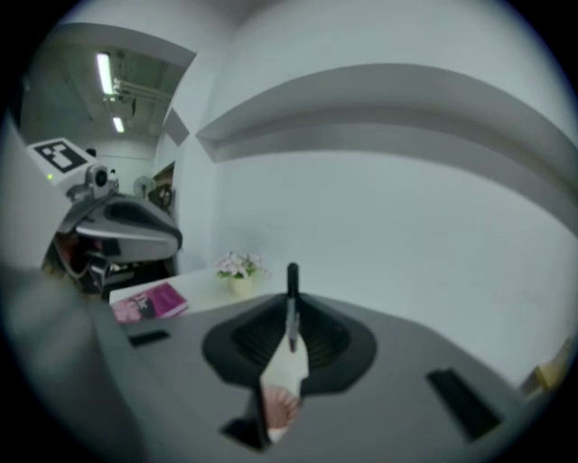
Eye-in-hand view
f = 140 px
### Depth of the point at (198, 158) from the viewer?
0.684 m

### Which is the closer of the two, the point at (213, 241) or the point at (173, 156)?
The point at (213, 241)

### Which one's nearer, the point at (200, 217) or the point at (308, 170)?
The point at (308, 170)

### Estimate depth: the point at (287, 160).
0.468 m

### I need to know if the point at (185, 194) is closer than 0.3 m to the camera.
No

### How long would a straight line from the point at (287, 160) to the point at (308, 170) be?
0.099 m

